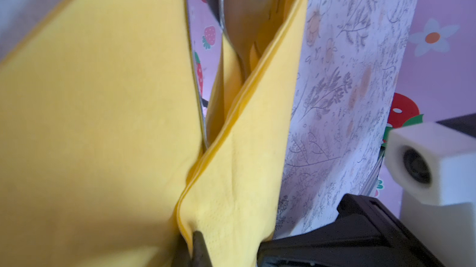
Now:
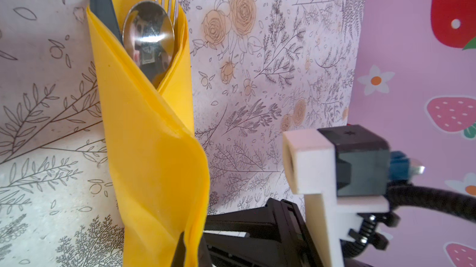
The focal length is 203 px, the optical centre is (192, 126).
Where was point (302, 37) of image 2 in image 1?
out of view
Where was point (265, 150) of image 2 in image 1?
[333, 134]
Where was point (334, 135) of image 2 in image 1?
moved
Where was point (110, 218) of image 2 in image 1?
hidden
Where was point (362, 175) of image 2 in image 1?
out of view
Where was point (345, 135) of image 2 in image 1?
moved
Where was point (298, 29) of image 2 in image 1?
out of view
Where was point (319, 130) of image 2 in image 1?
moved
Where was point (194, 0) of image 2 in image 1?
out of view
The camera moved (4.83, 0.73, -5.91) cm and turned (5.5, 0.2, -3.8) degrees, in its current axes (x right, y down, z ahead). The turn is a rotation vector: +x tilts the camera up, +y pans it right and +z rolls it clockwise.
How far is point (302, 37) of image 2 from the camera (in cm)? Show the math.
Match in image 1: out of view, so can't triangulate
Depth ≈ 27.3 cm
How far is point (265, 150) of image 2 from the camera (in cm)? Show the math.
Match in image 1: (333, 134)
Lens distortion: small
Corrected for the turn = (333, 134) rotated by (-5.5, -0.2, 3.8) degrees = (332, 163)
Shift in x = 332 - 265 = 67 px
Pixels from centre = 332 - 192 = 140 px
Depth = (focal length · move right - pixels from centre · move ahead) / shift = (203 · 4.83 - 140 · (-5.91)) / 67 = (980.49 - (-827.4)) / 67 = 1807.89 / 67 = 27.0 cm
